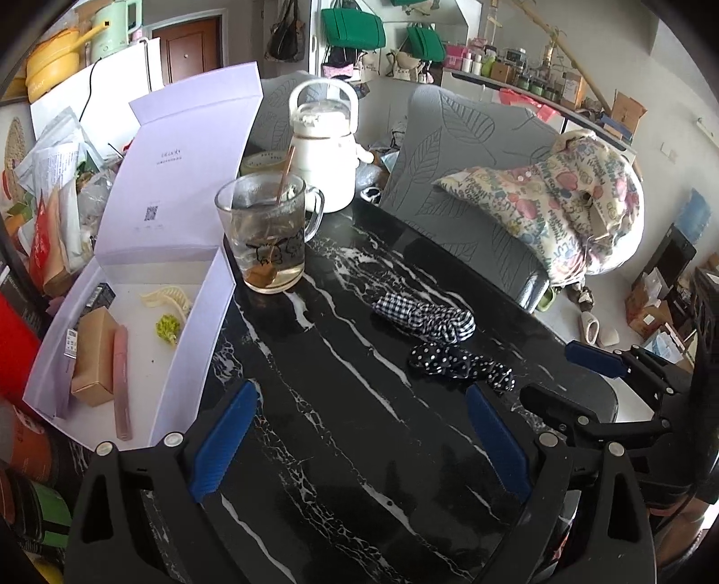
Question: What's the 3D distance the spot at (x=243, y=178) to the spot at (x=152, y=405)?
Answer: Around 0.240 meters.

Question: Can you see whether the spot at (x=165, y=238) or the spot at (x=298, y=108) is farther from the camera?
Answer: The spot at (x=298, y=108).

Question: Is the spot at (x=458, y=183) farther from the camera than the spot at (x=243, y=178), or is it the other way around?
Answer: The spot at (x=458, y=183).

